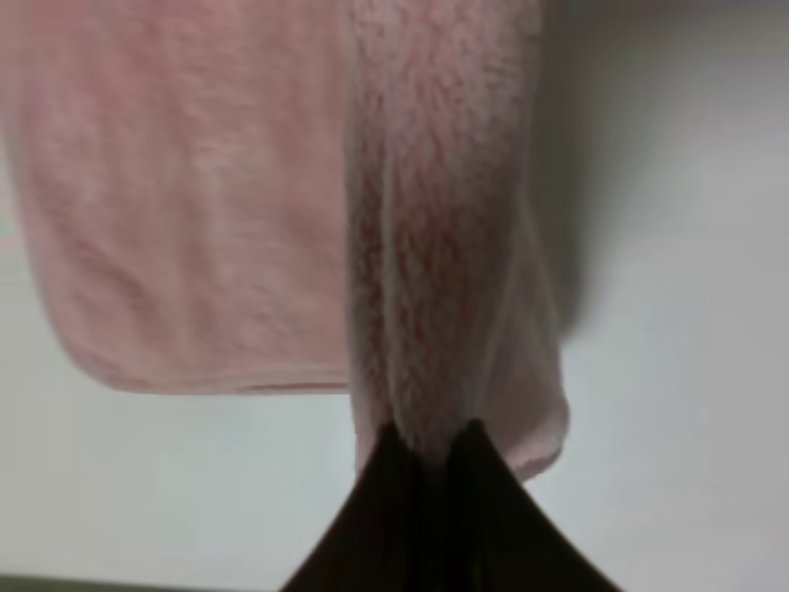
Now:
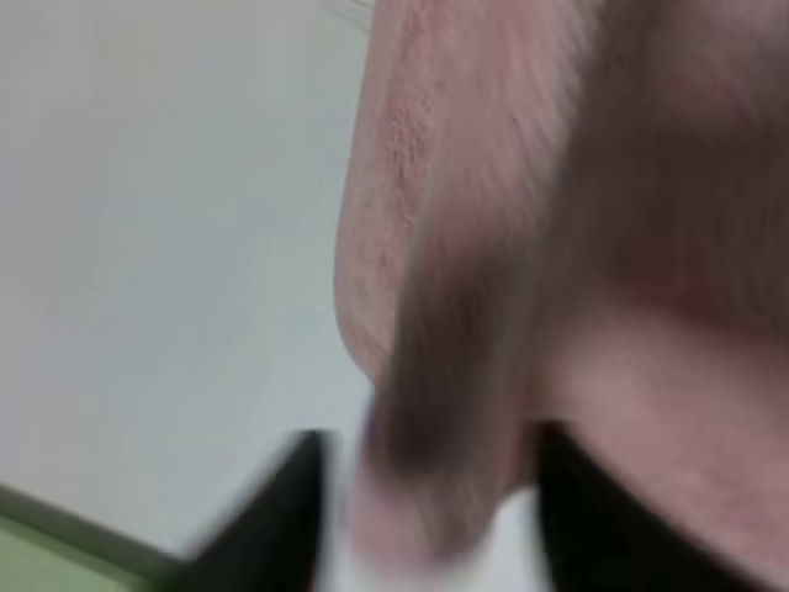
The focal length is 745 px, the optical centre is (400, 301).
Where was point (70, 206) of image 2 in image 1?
out of view
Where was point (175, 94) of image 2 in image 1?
out of view
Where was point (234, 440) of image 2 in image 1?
out of view
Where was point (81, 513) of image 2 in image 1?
out of view
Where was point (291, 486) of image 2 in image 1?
on the gripper
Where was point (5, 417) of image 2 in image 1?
out of view
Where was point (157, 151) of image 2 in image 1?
out of view
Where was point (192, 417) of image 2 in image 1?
out of view
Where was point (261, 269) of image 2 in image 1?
out of view
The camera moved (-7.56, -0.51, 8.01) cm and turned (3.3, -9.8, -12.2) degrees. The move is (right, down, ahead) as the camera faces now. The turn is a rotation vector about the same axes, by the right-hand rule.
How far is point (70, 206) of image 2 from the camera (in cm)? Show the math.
Match in image 1: out of view, so can't triangulate
Depth by eye ≈ 26.2 cm
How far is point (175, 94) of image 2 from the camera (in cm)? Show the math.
Match in image 1: out of view, so can't triangulate
Depth by eye ≈ 23.7 cm
